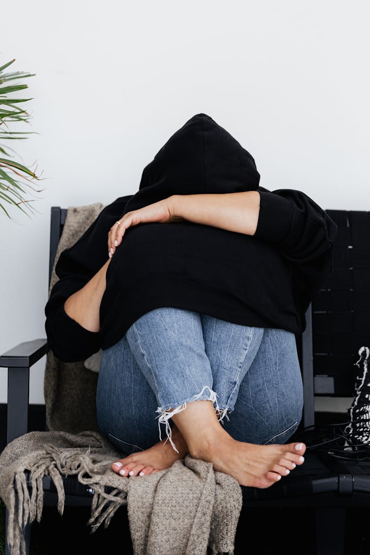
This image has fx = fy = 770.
Prompt: Length of the straight line joining the black hoodie seen at (x=196, y=249) and the person in black hoodie seen at (x=187, y=291)? Round it. Write numbers in words.
Response: Ten centimetres.

Prompt: Find which of the spot at pixel (x=17, y=202) and the black hoodie seen at (x=196, y=249) lies farther from the camera.
Response: The spot at pixel (x=17, y=202).

Prompt: Which is nearest the camera out of the spot at pixel (x=58, y=385) and the spot at pixel (x=267, y=383)?
Response: The spot at pixel (x=267, y=383).

Prompt: How far does the blue jeans lie from the point of view of this shot? Round it. Write numbers in words.
Response: One hundred fifty-one centimetres.

Prompt: The spot at pixel (x=323, y=43) and the person in black hoodie seen at (x=187, y=291): which one is nearer to the camera?
Response: The person in black hoodie seen at (x=187, y=291).

Prompt: Please determine how far apart the spot at pixel (x=58, y=385) and the blue jeans seen at (x=198, y=373) are. Round it. Write numbers in words.
Response: Seventy centimetres.

